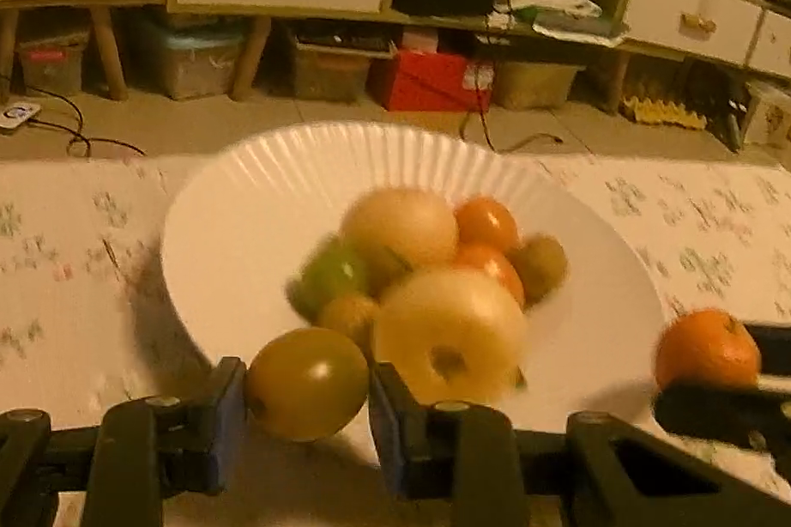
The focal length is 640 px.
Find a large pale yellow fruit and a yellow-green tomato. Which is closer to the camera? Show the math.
Large pale yellow fruit: pixel (452, 332), depth ≈ 19.4 cm
Yellow-green tomato: pixel (309, 383), depth ≈ 14.4 cm
Comparison: 14.4 < 19.4
Closer to the camera: yellow-green tomato
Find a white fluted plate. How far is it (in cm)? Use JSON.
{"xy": [251, 216], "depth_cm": 28.3}
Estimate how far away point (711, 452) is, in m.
0.23
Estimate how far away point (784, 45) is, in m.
1.32
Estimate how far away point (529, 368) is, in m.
0.24
